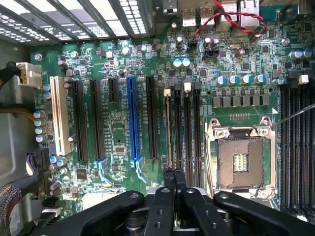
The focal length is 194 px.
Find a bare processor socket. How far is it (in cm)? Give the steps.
Location: (241, 159)
Endpoints: (206, 159), (274, 157)
Size in the image = sqrt((274 - 206)**2 + (159 - 157)**2) = 68 px
Actual size ~ 7.6 cm
Depth = focal length * actual size / size in the image = 194 * 7.6 / 68 = 21.7 cm
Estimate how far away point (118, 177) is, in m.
0.224
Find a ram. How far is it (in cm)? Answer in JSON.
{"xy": [168, 128], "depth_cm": 21.3}
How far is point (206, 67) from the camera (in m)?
0.209
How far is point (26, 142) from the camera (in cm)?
21.1
